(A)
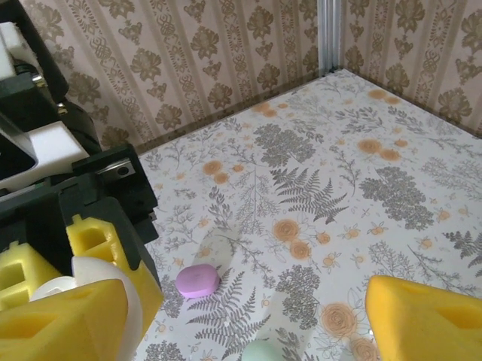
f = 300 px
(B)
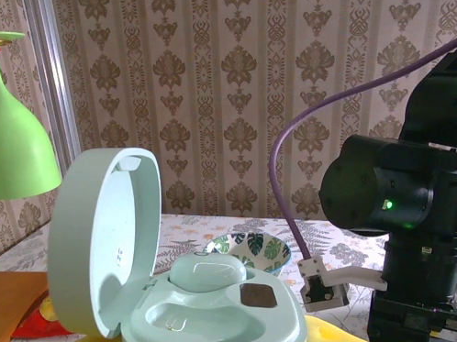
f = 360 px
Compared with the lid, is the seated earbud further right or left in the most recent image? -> Right.
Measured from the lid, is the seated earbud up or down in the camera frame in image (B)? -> Down.
